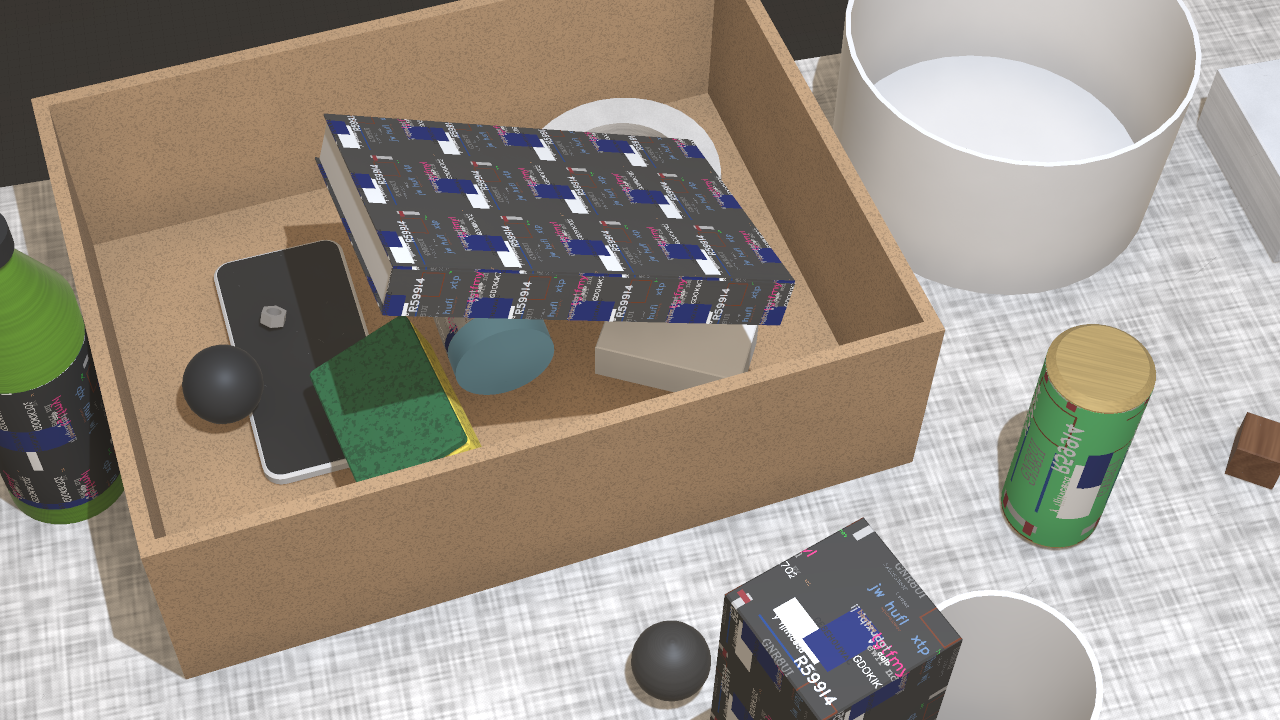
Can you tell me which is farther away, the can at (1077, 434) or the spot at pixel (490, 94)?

spot at pixel (490, 94)

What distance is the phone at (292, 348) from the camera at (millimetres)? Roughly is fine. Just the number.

1074

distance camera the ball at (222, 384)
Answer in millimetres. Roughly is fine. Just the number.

1016

